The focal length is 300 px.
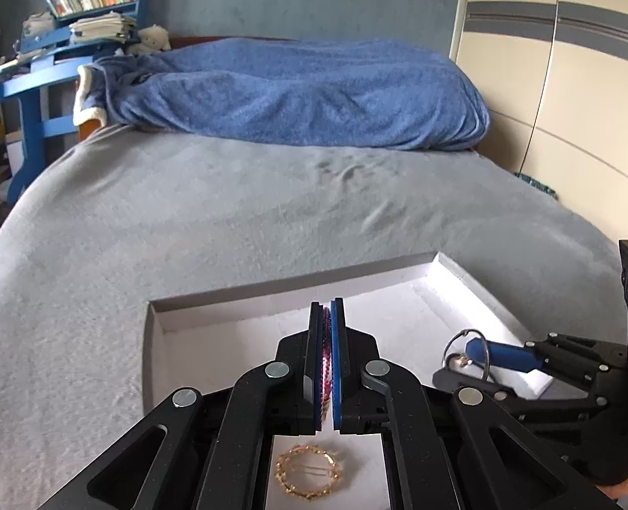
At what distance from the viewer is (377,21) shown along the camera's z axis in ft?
4.382

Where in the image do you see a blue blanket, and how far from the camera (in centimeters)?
(304, 96), 78.2 centimeters

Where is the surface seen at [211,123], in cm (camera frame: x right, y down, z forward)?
(-29.1, -36.5, 74.6)

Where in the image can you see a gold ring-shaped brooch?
[306,471]

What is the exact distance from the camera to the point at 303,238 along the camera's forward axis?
0.377 m

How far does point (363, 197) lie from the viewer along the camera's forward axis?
49.7cm

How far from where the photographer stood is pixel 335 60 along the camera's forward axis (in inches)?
35.68

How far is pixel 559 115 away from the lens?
93.0 cm

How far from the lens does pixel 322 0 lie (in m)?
1.197

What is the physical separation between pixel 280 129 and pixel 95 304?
27.50 inches

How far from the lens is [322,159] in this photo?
0.667m

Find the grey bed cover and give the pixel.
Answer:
(230, 218)

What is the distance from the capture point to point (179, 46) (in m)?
1.118

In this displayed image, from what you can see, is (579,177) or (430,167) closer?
(430,167)

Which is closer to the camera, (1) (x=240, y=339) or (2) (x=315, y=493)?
(2) (x=315, y=493)

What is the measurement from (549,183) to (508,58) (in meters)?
0.762

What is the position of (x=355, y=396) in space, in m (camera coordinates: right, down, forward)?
(0.011, 0.039, 0.075)

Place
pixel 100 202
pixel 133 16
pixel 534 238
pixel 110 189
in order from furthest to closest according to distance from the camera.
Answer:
pixel 133 16 > pixel 534 238 > pixel 110 189 > pixel 100 202

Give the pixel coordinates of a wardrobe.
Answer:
(594, 86)

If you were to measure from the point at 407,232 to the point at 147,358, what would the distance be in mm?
368

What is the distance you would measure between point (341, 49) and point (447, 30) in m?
1.160
